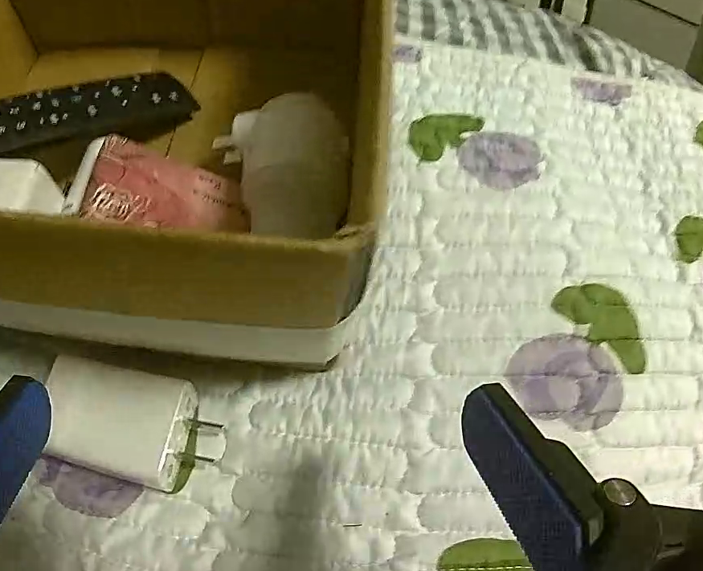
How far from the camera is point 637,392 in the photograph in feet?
0.57

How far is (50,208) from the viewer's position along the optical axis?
6.69 inches

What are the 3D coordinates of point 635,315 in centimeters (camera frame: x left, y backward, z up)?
(-12.5, -19.2, -1.5)

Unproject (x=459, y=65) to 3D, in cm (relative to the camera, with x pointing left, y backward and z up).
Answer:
(-7.1, -27.9, 13.2)

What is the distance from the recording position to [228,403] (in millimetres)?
177

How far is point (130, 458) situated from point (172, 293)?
0.07 meters

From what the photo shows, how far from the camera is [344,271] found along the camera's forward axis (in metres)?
0.10

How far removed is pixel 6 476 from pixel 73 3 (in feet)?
0.87

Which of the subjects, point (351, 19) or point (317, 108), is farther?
point (351, 19)

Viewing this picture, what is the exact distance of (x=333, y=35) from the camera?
0.25 metres

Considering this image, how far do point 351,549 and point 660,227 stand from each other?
20.4cm

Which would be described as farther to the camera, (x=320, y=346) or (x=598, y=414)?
(x=598, y=414)

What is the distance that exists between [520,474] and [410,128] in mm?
197

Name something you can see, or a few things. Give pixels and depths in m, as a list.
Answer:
- black remote [42, 126]: 0.174 m
- pink packet [155, 194]: 0.180 m
- floral quilt [581, 343]: 0.187 m
- box [131, 254]: 0.099 m
- charger [123, 423]: 0.151 m

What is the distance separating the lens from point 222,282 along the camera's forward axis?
106mm

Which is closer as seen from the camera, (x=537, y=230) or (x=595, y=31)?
(x=537, y=230)

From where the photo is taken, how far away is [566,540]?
0.232 feet

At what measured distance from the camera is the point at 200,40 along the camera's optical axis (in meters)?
0.25
